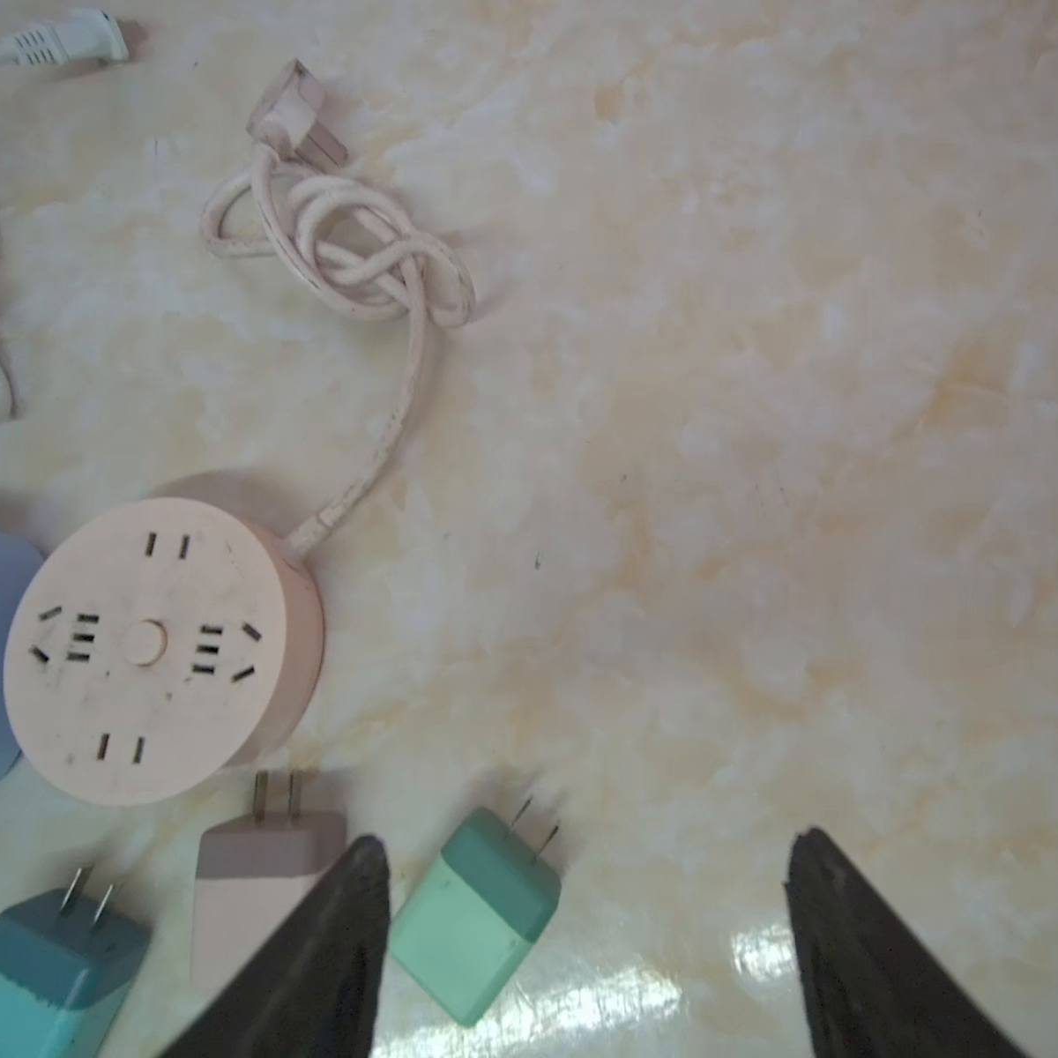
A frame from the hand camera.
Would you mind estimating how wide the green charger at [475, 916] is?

~41 mm

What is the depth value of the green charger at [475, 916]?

~192 mm

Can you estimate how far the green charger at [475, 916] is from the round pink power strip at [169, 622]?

~142 mm

